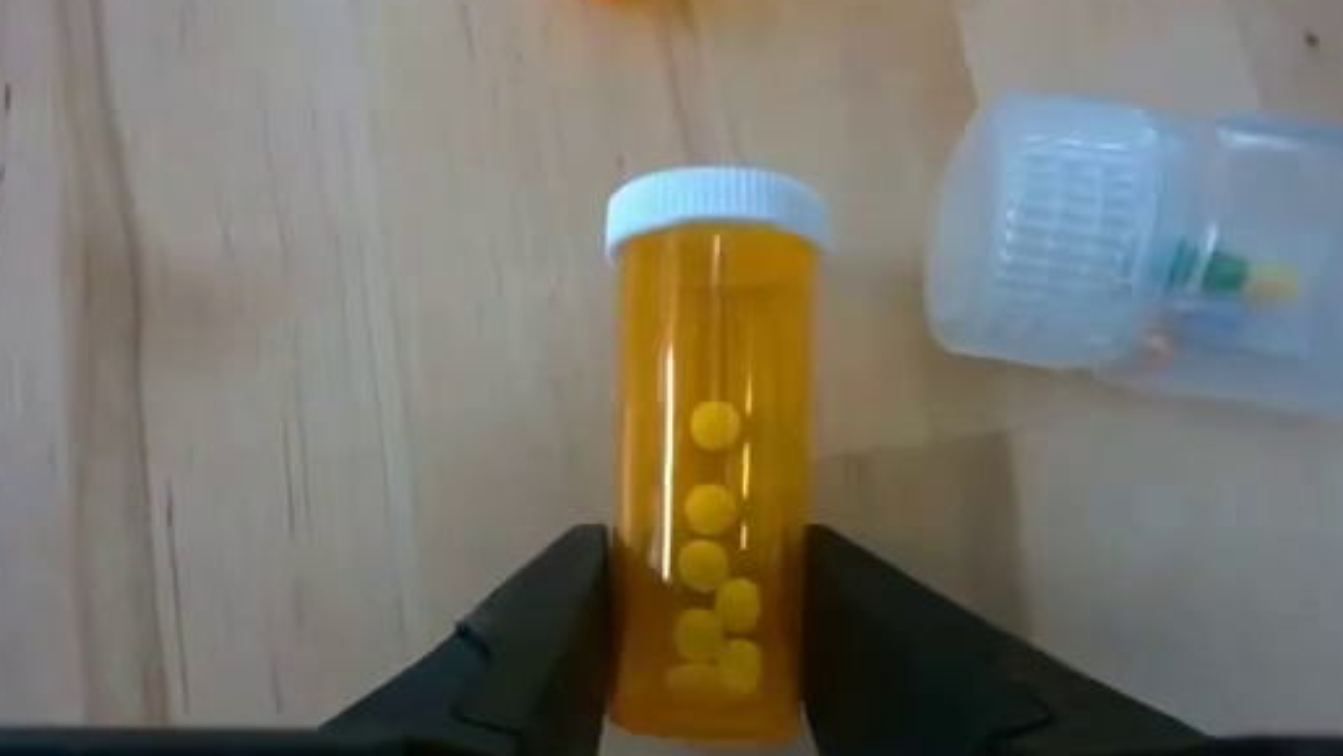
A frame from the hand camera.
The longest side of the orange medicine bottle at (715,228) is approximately 63 mm.
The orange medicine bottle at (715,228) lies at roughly 95 mm from the camera.
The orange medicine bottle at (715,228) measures 21 mm across.
